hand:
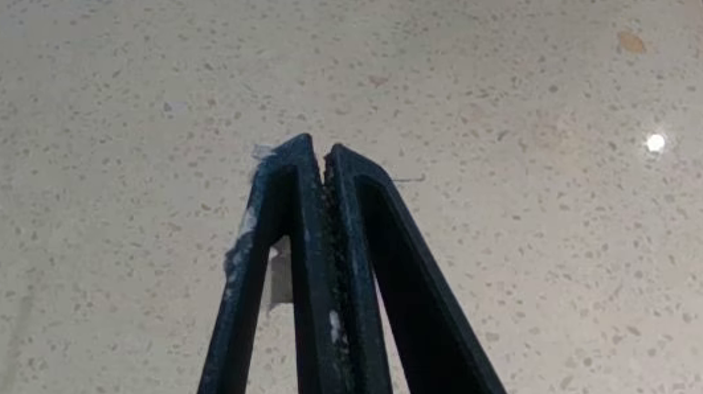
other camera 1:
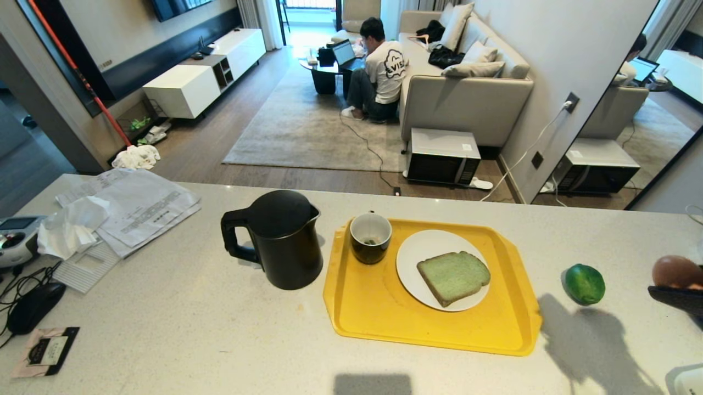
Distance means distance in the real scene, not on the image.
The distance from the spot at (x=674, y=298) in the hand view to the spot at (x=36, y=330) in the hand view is 265 mm.
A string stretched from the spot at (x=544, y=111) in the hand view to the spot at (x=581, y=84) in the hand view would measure 27 mm.
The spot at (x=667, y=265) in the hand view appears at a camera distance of 388 mm.
